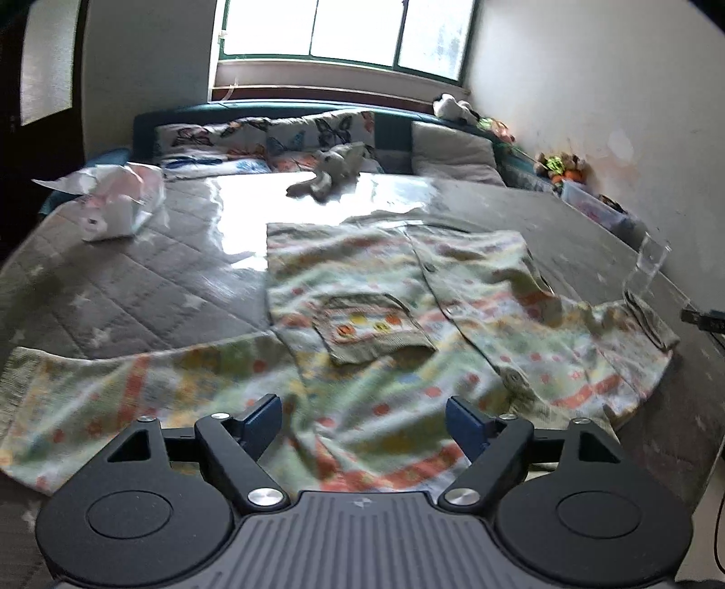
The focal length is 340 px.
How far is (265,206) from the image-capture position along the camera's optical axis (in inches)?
16.49

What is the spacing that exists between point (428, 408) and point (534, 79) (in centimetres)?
262.5

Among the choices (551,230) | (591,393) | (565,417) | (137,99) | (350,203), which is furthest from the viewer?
(137,99)

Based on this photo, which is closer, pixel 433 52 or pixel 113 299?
pixel 113 299

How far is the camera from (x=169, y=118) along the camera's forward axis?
1.267 metres

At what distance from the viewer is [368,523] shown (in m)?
0.054

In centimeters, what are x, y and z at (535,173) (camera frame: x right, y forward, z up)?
(107.3, 178.3, 91.9)

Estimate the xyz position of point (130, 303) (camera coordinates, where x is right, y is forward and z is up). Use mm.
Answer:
(-201, 237, 13)

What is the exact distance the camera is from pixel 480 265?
0.363 m

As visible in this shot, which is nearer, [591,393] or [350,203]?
[591,393]

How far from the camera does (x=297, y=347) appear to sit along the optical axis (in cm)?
21.7

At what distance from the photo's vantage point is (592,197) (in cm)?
135.7

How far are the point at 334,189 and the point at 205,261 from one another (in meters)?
0.275

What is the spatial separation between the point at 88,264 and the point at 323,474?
330 mm

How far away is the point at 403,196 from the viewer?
0.525 meters

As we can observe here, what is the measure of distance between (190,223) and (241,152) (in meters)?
1.339

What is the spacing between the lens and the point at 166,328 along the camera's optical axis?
0.223m
